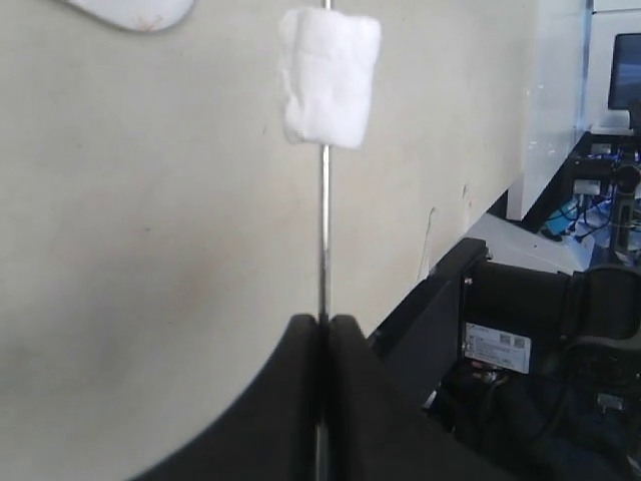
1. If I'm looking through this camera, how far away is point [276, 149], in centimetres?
24.5 cm.
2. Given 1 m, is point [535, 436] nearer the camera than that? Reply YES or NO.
YES.
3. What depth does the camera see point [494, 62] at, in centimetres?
58.7 cm.
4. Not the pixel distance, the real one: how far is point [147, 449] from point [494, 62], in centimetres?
55.2 cm.
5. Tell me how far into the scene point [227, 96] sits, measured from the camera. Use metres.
0.212 m.
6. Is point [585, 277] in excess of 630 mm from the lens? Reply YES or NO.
NO.
